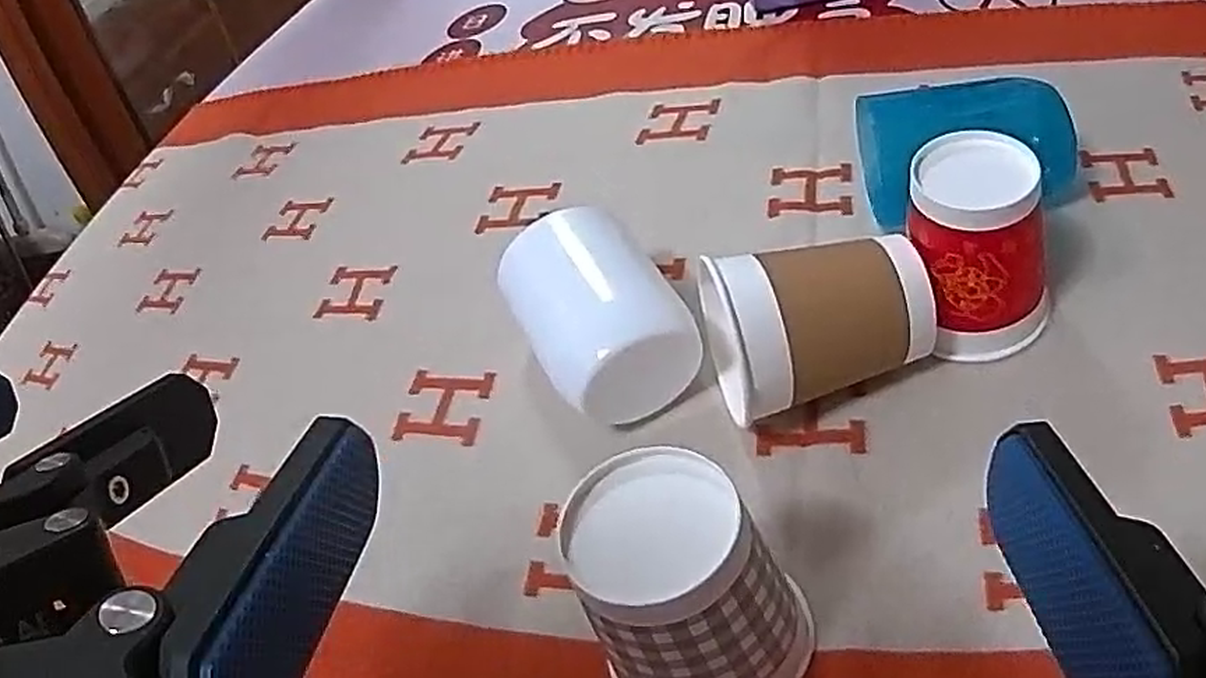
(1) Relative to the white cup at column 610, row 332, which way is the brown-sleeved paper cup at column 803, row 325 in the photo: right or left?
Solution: right
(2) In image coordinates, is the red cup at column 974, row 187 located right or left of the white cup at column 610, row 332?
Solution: right
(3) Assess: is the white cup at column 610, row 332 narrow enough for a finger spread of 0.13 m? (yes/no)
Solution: yes
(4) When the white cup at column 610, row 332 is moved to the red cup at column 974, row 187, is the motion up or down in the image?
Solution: up
